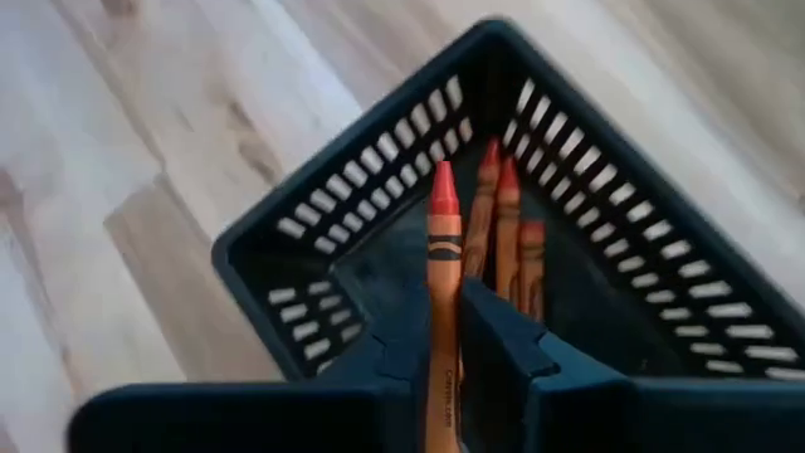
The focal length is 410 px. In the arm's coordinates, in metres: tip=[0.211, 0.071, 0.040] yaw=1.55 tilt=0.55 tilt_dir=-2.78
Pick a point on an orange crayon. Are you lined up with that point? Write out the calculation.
Orange crayon: at (532, 228)
Going straight down, the gripper lands at: (467, 292)
Error right in the picture ≈ 0.025 m
Error up in the picture ≈ 0.024 m
Picture right, in the arm's axes = (cos(yaw), sin(yaw)) = (cos(1.55), sin(1.55)) = (0.021, 1.000)
Picture up, in the arm's axes = (-sin(yaw), cos(yaw)) = (-1.000, 0.021)
Move = error right × picture right + error up × picture up = 0.025 × (0.021, 1.000) + 0.024 × (-1.000, 0.021) = (-0.023, 0.026) m
Target = tip + move = (0.211, 0.071) + (-0.023, 0.026) = (0.188, 0.097) m
Distance to move = √((-0.023)² + 0.026²) = 0.035 m
Lined up (within 0.02 m)? 0.035 ≥ 0.02, so no
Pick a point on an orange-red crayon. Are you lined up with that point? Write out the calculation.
Orange-red crayon: at (443, 215)
Going straight down, the gripper lands at: (467, 292)
Error right in the picture ≈ -0.001 m
Error up in the picture ≈ 0.021 m
Picture right, in the arm's axes = (cos(yaw), sin(yaw)) = (cos(1.55), sin(1.55)) = (0.021, 1.000)
Picture up, in the arm's axes = (-sin(yaw), cos(yaw)) = (-1.000, 0.021)
Move = error right × picture right + error up × picture up = -0.001 × (0.021, 1.000) + 0.021 × (-1.000, 0.021) = (-0.021, -0.001) m
Target = tip + move = (0.211, 0.071) + (-0.021, -0.001) = (0.190, 0.070) m
Distance to move = √((-0.021)² + (-0.001)²) = 0.021 m
Lined up (within 0.02 m)? 0.021 ≥ 0.02, so no
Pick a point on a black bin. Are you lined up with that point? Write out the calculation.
Black bin: at (663, 303)
Going straight down, the gripper lands at: (467, 292)
Error right in the picture ≈ 0.066 m
Error up in the picture ≈ -0.004 m
Picture right, in the arm's axes = (cos(yaw), sin(yaw)) = (cos(1.55), sin(1.55)) = (0.021, 1.000)
Picture up, in the arm's axes = (-sin(yaw), cos(yaw)) = (-1.000, 0.021)
Move = error right × picture right + error up × picture up = 0.066 × (0.021, 1.000) + (-0.004) × (-1.000, 0.021) = (0.005, 0.066) m
Target = tip + move = (0.211, 0.071) + (0.005, 0.066) = (0.216, 0.137) m
Distance to move = √(0.005² + 0.066²) = 0.066 m
Lined up (within 0.02 m)? 0.066 ≥ 0.02, so no
